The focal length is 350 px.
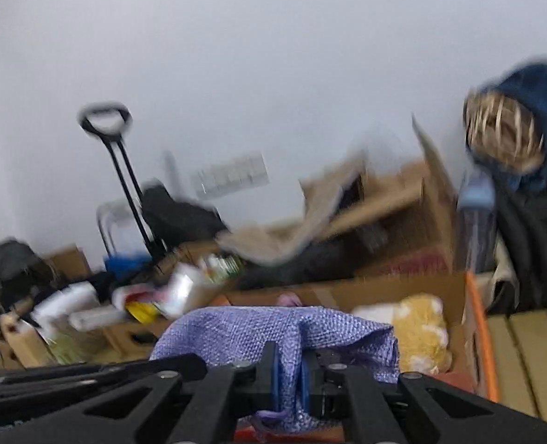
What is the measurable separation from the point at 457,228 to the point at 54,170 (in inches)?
60.94

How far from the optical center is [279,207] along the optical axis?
41.07 inches

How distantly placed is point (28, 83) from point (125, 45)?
2.191 feet

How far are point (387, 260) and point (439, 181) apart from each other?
0.170 metres

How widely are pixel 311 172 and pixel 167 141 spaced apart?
1.624 ft

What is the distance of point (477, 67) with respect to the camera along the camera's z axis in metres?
0.722

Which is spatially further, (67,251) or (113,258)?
(67,251)

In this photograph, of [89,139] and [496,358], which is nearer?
[496,358]

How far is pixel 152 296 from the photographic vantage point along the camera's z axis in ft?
1.856

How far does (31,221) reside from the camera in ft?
4.891

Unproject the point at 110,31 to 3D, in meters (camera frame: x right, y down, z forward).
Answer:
(-0.603, -0.729, 1.046)

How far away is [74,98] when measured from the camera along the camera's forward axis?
1182mm

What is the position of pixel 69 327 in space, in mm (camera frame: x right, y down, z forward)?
(-374, 179, 530)

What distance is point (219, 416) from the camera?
6.5 centimetres

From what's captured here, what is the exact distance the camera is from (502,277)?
380 mm

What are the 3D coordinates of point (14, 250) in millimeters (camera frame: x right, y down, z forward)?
(-1282, 88, 1357)

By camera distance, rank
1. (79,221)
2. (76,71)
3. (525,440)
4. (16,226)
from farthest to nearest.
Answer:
(16,226) > (79,221) > (76,71) > (525,440)

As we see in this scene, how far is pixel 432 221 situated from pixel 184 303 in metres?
0.405

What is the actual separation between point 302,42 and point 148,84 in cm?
53.2

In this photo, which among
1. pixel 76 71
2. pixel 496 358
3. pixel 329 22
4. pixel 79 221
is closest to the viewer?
pixel 496 358

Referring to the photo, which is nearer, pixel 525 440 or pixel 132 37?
pixel 525 440

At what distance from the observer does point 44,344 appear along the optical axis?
53.8 centimetres

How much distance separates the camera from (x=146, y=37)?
3.320 feet
